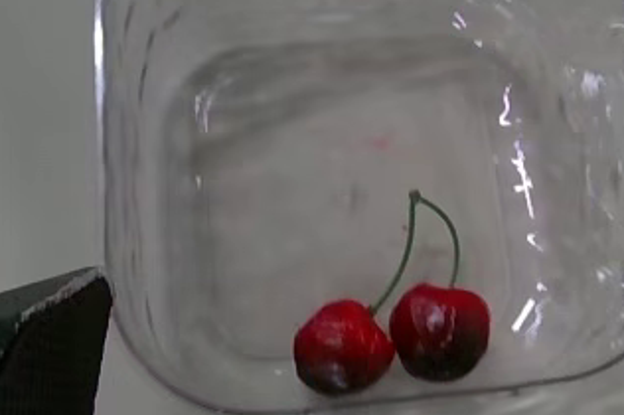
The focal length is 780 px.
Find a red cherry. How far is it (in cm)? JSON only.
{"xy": [342, 350], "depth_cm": 23.7}
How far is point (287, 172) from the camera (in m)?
0.278
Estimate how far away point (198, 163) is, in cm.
27.9
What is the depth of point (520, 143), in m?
0.281
